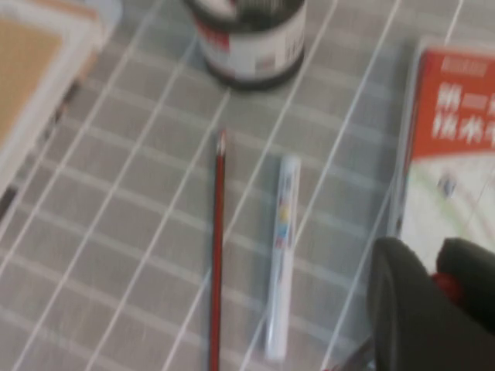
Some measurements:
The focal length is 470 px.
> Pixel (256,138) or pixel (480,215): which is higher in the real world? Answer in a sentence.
Pixel (480,215) is higher.
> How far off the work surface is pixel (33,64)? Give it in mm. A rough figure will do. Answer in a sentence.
Its height is 22 millimeters.
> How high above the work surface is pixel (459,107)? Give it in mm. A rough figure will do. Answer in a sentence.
Its height is 35 millimeters.
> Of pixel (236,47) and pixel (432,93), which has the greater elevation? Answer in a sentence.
Pixel (236,47) is higher.
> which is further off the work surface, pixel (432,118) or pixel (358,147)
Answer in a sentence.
It's pixel (432,118).
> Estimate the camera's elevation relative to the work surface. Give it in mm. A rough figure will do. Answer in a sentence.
The camera is at 332 millimeters.
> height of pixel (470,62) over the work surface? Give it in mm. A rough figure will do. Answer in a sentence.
It's 34 millimeters up.
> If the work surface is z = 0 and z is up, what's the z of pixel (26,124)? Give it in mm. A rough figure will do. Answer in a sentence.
Its height is 19 millimeters.
